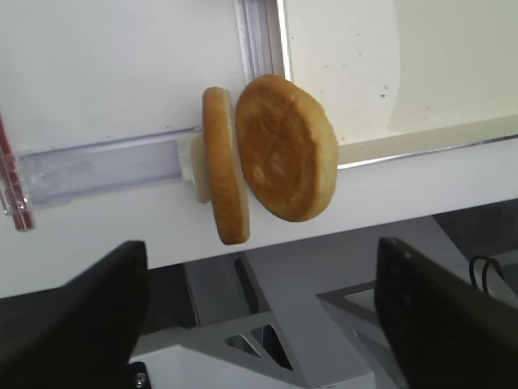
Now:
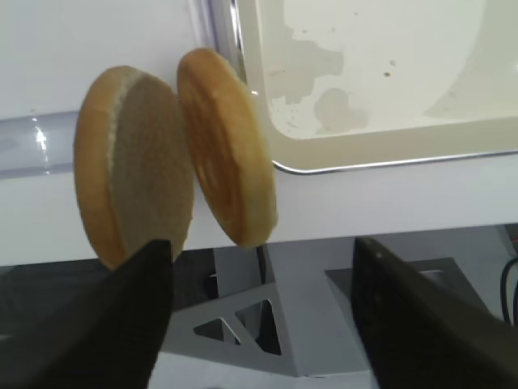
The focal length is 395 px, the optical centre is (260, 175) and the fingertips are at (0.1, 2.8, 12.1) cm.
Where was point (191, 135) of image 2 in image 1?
[250, 143]
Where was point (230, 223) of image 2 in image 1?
[294, 200]
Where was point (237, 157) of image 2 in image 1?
[314, 137]
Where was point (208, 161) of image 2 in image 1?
[274, 155]
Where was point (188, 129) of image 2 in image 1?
[245, 140]
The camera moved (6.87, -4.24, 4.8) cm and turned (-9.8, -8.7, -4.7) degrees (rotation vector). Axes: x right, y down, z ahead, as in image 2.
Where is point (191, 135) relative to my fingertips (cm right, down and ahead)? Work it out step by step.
In image 1: (250, 143)
Lens distortion: small
With the camera's turn undone = (250, 143) rotated by (9.8, 8.7, 4.7) degrees = (317, 75)
Parallax in x = 317 − 191 = 126 px
Pixels from centre = 317 − 260 = 57 px
Depth = (focal length × move right − pixels from centre × move ahead) ÷ parallax = (395 × 6.87 − 57 × 4.8) ÷ 126 = (2713.65 − 273.6) ÷ 126 = 2440.05 ÷ 126 = 19.4 cm
Right of the camera = (x − centre x) × depth ÷ focal length = (191 − 260) × 19.4 ÷ 395 = -3.4 cm
Down from the camera = (y − centre y) × depth ÷ focal length = (135 − 175) × 19.4 ÷ 395 = -2.0 cm
From the fingertips = (right, down, depth) − fingertips = (-3.4, -2.0, 19.4) − (0.1, 2.8, 12.1) = (-3.5, -4.8, 7.3) cm
Between the fingers? no
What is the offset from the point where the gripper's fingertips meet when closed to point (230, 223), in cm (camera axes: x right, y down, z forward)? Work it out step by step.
In image 1: (294, 200)
Lens distortion: small
With the camera's turn undone = (294, 200) rotated by (9.8, 8.7, 4.7) degrees = (357, 137)
Parallax in x = 357 − 230 = 127 px
Pixels from centre = 357 − 260 = 97 px
Depth = (focal length × move right − pixels from centre × move ahead) ÷ parallax = (395 × 6.87 − 97 × 4.8) ÷ 127 = (2713.65 − 465.6) ÷ 127 = 2248.05 ÷ 127 = 17.7 cm
Right of the camera = (x − centre x) × depth ÷ focal length = (230 − 260) × 17.7 ÷ 395 = -1.3 cm
Down from the camera = (y − centre y) × depth ÷ focal length = (223 − 175) × 17.7 ÷ 395 = 2.2 cm
From the fingertips = (right, down, depth) − fingertips = (-1.3, 2.2, 17.7) − (0.1, 2.8, 12.1) = (-1.4, -0.6, 5.6) cm
Between the fingers? no
